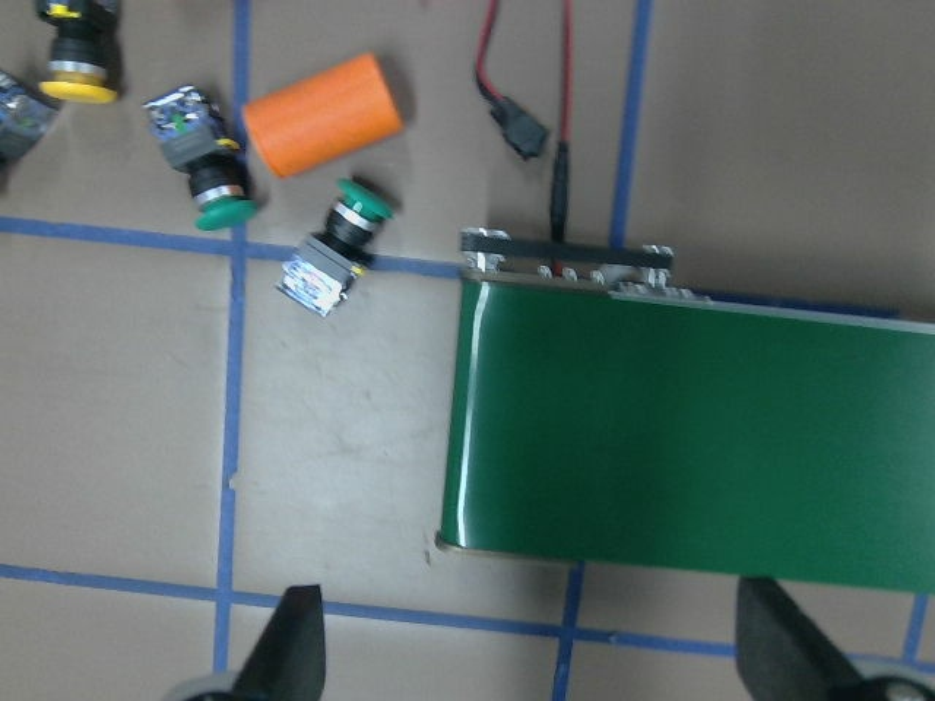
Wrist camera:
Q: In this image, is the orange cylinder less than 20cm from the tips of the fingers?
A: no
